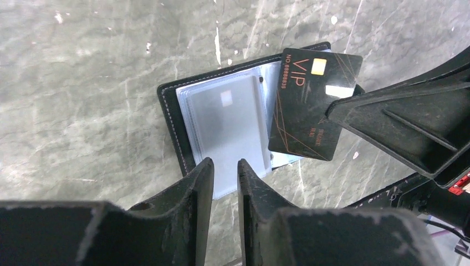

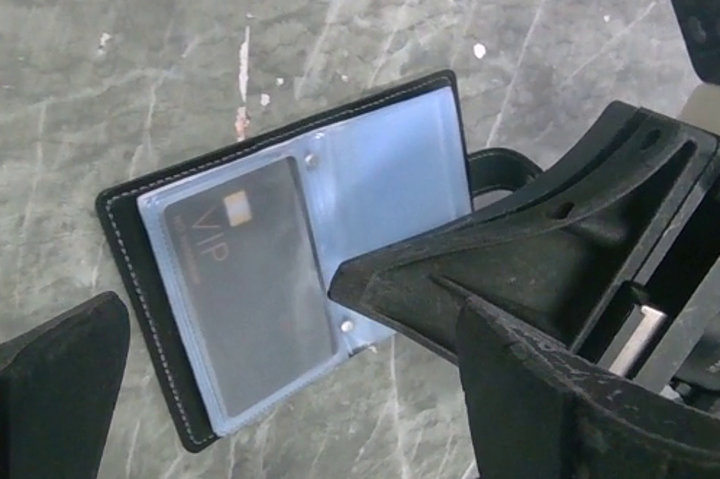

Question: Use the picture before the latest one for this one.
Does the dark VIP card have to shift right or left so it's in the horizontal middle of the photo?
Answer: left

